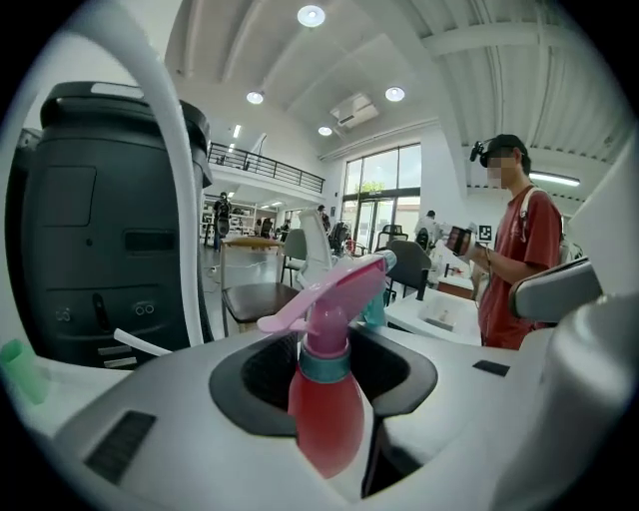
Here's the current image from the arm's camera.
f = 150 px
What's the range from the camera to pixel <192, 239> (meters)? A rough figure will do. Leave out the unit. 0.11
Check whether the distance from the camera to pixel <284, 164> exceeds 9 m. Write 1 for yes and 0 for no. 0
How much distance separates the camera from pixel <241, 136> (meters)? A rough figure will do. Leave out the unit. 4.18
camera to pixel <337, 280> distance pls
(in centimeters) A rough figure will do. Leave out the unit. 9
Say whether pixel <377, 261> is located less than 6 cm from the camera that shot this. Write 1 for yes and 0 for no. 0
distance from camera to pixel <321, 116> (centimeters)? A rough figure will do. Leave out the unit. 436
